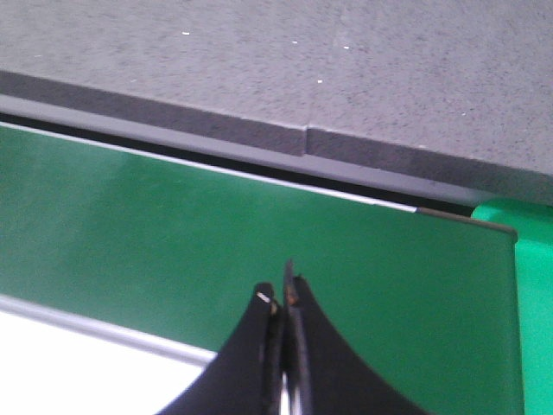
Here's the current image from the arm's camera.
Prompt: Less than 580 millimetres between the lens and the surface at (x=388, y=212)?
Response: Yes

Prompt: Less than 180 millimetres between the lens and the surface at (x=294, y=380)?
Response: Yes

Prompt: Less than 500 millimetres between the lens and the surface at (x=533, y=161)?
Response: Yes

